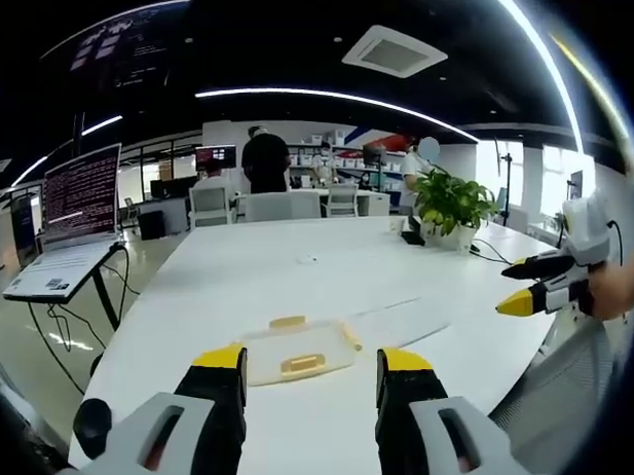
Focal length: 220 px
In this image, which is closer: the spot at pixel (233, 356) or the spot at pixel (342, 236)?
Answer:
The spot at pixel (233, 356) sits closer.
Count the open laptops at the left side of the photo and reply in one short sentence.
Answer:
There is one open laptop at the left.
The spot at pixel (441, 328) and the spot at pixel (291, 141): which one is nearer to the camera?
Answer:
Pretty sure it's the spot at pixel (441, 328).
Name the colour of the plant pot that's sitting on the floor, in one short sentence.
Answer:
The potted plant is on the table rather than the floor, and its pot is white.
What depth does the camera see the table @ (297, 272) at?
Answer:
Looks like 22.6 inches.
Distance of the spot at pixel (257, 228) from the lens?
Answer:
It's 40.8 inches away.
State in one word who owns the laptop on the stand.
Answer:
Unknown
